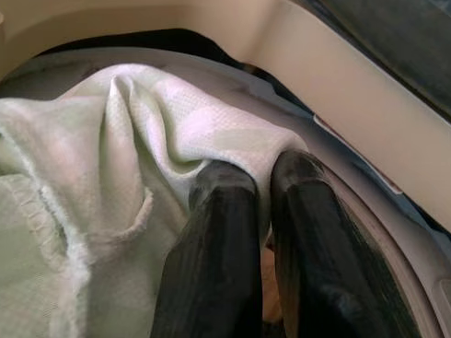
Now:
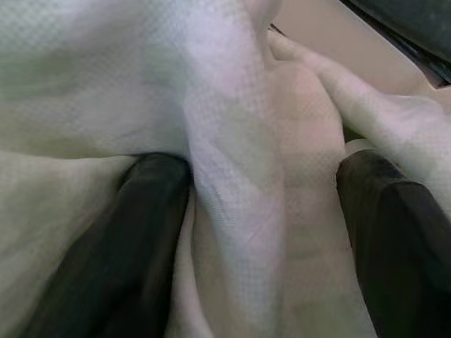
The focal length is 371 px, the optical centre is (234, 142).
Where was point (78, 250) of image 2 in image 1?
on the gripper
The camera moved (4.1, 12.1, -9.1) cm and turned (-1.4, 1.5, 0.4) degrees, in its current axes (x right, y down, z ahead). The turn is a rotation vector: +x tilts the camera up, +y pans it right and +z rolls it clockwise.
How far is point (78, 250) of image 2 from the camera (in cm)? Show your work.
Same point in image 1: it moves with the camera, so can't triangulate
Depth by eye ~ 5.7 cm
